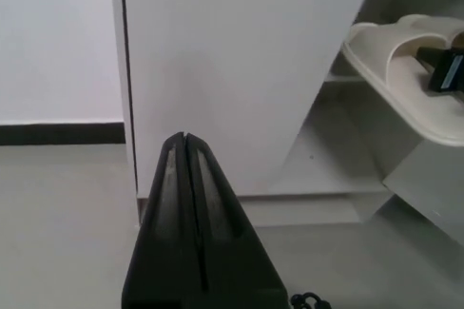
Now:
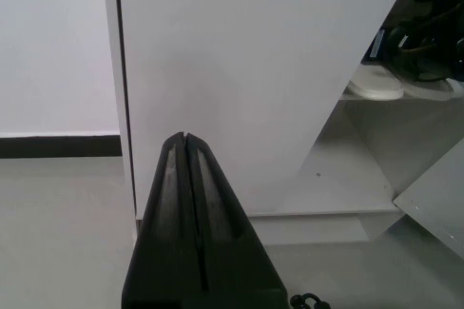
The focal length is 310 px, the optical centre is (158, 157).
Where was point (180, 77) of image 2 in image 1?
[178, 53]
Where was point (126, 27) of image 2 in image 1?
[130, 5]
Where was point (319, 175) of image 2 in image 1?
[311, 157]
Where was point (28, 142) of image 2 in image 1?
[32, 129]
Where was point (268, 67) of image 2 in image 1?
[259, 44]
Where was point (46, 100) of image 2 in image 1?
[50, 87]
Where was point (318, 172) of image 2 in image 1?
[310, 154]
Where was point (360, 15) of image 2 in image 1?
out of view
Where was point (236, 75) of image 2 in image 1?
[229, 52]
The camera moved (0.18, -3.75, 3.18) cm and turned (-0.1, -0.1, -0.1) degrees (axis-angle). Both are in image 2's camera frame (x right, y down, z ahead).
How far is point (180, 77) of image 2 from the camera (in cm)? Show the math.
In image 1: (178, 53)
Lens distortion: small
Corrected for the turn = (178, 53) rotated by (0.1, 0.1, 0.1) degrees = (179, 52)
Parallax in y = 52 - 77 = -25 px
Pixels from centre = 52 - 157 = -105 px
Depth = (focal length * move down - pixels from centre * move ahead) / parallax = (310 * (-3.75) - (-105) * 3.18) / (-25) = (-1162.5 - (-333.9)) / (-25) = -828.6 / (-25) = 33.1 cm
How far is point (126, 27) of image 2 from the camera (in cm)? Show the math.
In image 1: (130, 5)
Lens distortion: small
Corrected for the turn = (130, 5) rotated by (0.1, 0.1, 0.1) degrees = (131, 4)
Parallax in y = 4 - 27 = -23 px
Pixels from centre = 4 - 157 = -153 px
Depth = (focal length * move down - pixels from centre * move ahead) / parallax = (310 * (-3.75) - (-153) * 3.18) / (-23) = (-1162.5 - (-486.54)) / (-23) = -675.96 / (-23) = 29.4 cm
